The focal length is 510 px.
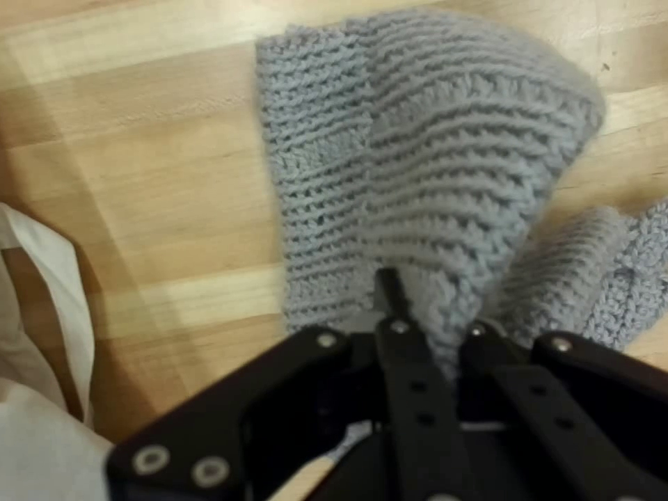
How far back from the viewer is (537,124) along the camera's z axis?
0.464ft

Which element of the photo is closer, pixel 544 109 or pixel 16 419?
pixel 544 109

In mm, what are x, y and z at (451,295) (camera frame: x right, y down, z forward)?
(31, 12, 135)

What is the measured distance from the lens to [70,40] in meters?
0.233

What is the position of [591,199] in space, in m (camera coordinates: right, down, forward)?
(0.125, -0.025, 0.253)

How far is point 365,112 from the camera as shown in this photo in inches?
8.41

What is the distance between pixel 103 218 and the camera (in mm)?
256

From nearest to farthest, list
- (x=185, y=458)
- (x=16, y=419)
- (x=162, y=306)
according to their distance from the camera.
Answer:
(x=185, y=458), (x=16, y=419), (x=162, y=306)

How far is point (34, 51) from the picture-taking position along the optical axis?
23.5 centimetres

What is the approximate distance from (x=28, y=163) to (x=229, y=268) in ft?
0.365

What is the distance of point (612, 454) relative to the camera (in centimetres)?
7.9

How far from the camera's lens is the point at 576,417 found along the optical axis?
9.0cm

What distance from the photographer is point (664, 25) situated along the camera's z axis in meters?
0.232

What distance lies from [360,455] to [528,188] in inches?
3.39

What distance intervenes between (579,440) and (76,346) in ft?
0.815

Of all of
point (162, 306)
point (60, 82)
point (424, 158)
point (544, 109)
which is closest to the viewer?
point (544, 109)

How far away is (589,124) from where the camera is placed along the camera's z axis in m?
0.142

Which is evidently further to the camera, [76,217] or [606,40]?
[76,217]

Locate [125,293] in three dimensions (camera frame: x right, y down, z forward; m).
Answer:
(-0.110, 0.023, 0.266)

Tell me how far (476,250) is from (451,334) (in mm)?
24

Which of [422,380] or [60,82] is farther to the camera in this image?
[60,82]

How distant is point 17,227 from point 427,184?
205mm

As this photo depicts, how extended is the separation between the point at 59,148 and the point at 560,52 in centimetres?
24.1
